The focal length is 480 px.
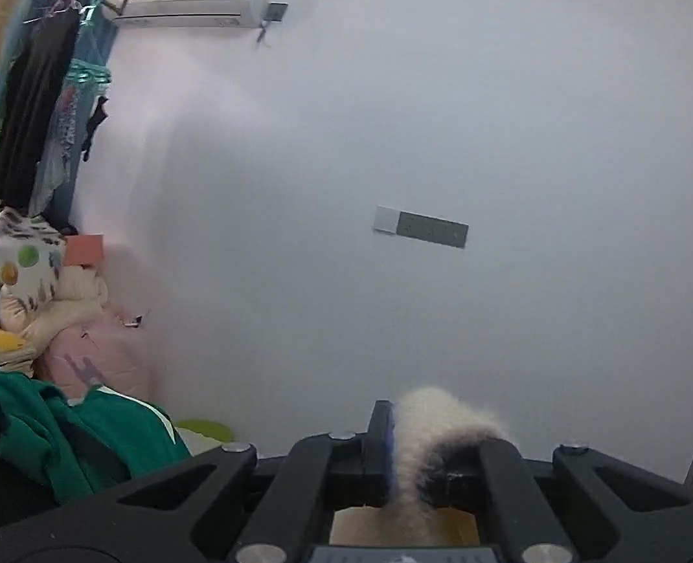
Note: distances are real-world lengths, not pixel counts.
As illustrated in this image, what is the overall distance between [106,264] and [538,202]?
1.898 m

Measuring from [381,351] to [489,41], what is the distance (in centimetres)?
134.6

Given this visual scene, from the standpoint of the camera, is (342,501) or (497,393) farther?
(497,393)

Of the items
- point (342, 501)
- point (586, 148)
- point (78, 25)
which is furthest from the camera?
point (586, 148)

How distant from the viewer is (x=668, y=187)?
166.6 centimetres

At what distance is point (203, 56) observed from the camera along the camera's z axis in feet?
6.488

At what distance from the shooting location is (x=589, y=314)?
68.83 inches

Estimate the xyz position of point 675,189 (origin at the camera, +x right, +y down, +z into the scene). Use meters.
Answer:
(1.346, -0.405, 1.660)

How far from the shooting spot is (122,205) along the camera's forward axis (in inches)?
81.03

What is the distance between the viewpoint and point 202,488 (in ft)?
0.260

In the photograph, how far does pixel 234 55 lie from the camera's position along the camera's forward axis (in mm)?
1952

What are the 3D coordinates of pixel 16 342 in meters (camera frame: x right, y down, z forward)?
(-1.188, 0.195, 1.428)

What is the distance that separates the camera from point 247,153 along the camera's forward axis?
6.413ft

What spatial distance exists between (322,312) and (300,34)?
1188 millimetres

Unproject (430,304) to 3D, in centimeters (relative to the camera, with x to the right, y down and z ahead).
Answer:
(32.2, 8.7, 185.6)

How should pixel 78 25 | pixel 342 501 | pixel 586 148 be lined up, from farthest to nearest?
pixel 586 148 → pixel 78 25 → pixel 342 501

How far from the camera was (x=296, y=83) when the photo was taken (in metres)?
1.910

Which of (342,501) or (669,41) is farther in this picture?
(669,41)

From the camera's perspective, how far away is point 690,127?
162.7cm

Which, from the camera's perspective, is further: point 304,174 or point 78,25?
point 304,174

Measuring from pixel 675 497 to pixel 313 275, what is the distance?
1.872m

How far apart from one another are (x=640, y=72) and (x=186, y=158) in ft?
6.526

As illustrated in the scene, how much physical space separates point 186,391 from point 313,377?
58.9cm
